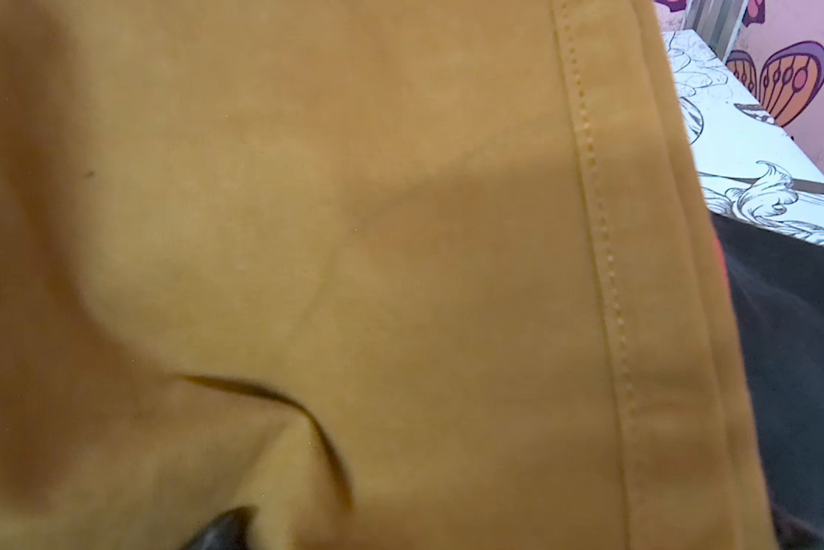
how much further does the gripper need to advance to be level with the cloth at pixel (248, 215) About 1.8 centimeters.
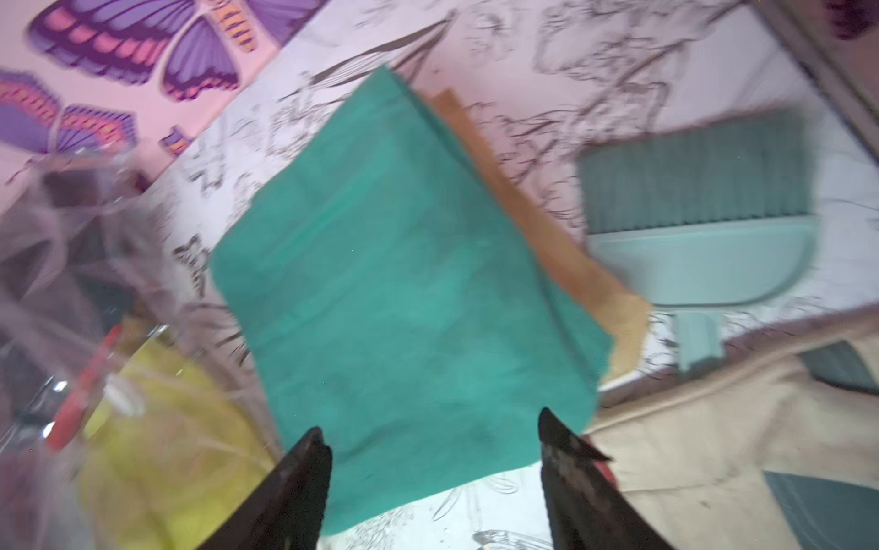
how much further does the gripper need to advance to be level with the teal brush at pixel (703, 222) About 12.9 centimeters.
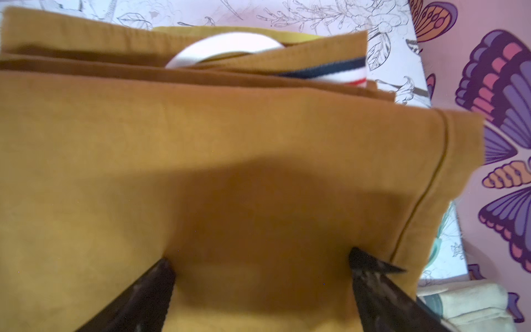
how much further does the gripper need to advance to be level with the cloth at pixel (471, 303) About 7.9 centimeters.
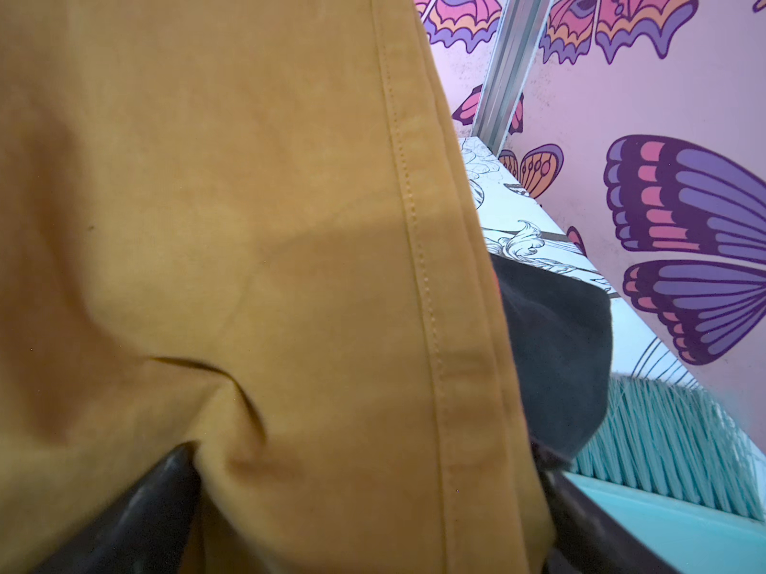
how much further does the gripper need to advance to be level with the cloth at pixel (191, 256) About 1.8 centimeters.
